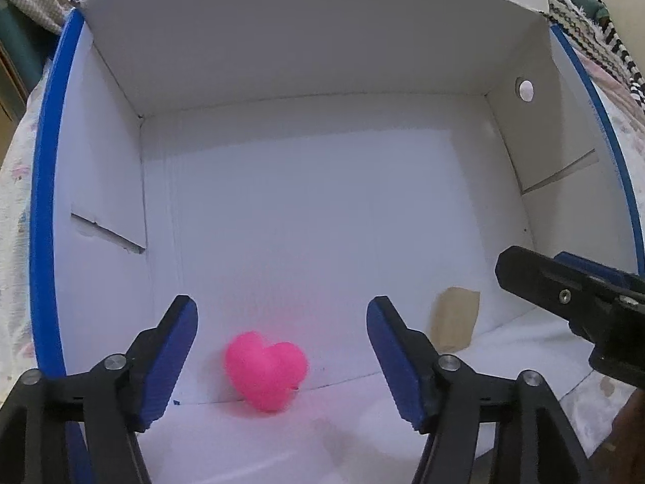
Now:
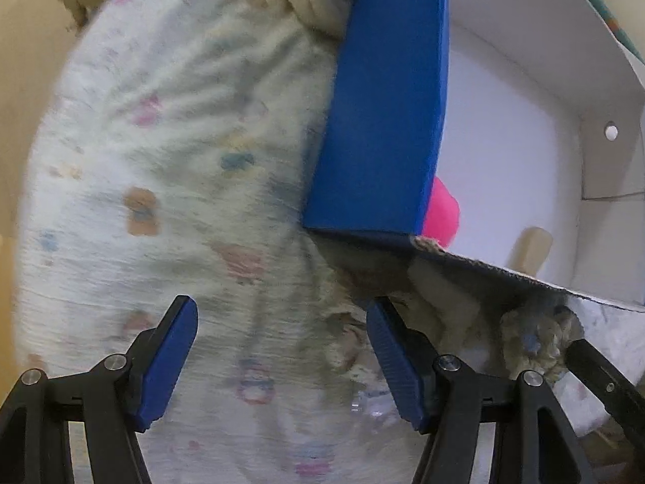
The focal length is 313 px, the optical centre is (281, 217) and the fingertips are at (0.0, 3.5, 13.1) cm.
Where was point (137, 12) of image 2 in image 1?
[1, 248]
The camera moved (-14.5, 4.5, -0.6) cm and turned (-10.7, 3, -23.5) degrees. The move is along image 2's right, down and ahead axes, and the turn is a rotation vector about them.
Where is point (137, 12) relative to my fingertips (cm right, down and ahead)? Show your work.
Match in image 1: (1, 248)
Lens distortion: too large to triangulate
Depth: about 18.7 cm
Right of the camera: about -11.3 cm
Down from the camera: about -16.0 cm
From the fingertips = (right, down, depth) - fingertips = (-11.3, -16.0, 18.7) - (0.0, 3.5, 13.1) = (-11.3, -19.5, 5.6) cm
Between the fingers? no
